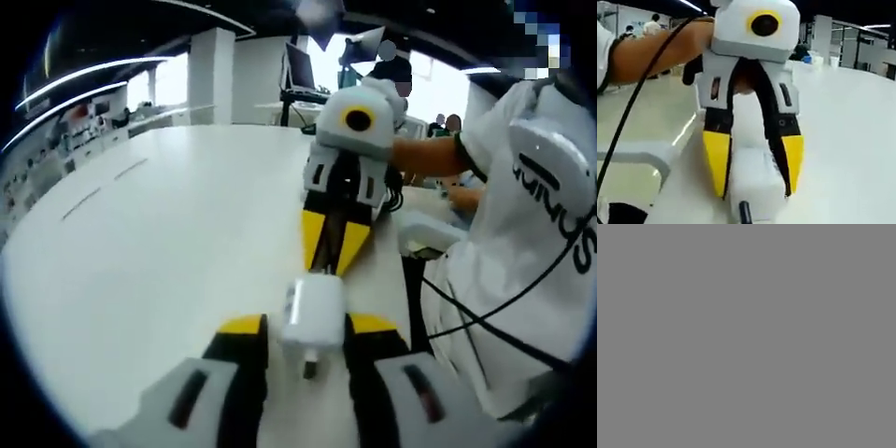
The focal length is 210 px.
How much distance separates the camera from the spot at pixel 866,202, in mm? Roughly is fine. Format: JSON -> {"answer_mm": 153}
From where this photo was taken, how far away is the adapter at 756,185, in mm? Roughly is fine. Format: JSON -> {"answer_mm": 133}
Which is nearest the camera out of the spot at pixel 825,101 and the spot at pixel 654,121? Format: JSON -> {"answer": "spot at pixel 825,101"}
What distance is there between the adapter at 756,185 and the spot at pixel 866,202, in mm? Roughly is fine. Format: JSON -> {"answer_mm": 108}
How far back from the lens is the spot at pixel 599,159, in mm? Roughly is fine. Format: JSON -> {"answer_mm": 376}
